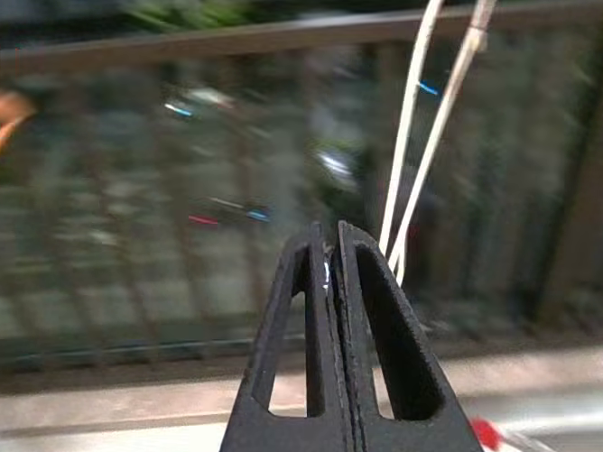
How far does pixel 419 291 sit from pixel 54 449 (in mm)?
949

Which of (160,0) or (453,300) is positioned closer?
(160,0)

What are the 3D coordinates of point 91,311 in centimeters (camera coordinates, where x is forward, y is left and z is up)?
(130.7, 48.0, -19.6)

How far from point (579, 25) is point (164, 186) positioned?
2.466 feet

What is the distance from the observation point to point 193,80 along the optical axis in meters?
0.969

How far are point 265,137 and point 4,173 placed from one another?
0.478 meters

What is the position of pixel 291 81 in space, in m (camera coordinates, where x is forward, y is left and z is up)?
(0.988, 0.019, 0.237)

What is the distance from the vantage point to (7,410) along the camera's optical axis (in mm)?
1299

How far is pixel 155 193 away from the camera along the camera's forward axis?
111.6cm

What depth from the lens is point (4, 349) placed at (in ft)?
4.479

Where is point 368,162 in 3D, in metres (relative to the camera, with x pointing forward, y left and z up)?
(1.111, -0.123, 0.116)

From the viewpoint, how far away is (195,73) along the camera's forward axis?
0.959 metres

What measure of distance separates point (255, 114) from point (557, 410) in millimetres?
1041

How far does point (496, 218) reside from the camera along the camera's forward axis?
1.227m

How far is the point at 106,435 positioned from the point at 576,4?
1272mm

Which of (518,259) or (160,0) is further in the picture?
(518,259)

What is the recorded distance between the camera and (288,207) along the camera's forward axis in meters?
1.163

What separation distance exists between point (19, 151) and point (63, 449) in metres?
0.759

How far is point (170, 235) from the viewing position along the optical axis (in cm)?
118.6

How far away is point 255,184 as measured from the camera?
112.6cm

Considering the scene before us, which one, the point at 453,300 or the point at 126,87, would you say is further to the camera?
the point at 453,300
